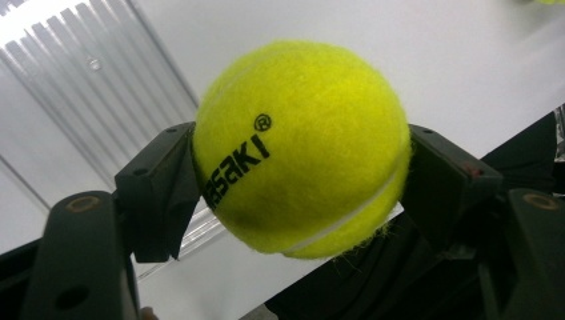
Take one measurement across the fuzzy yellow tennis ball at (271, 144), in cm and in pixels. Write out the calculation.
Real size ≈ 6.7 cm
Edges: (195, 133), (406, 165)
Size in the image = √((406 - 195)² + (165 - 133)²) = 213 px
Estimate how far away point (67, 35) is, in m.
0.194
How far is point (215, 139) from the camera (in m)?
0.087
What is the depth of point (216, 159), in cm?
8.7
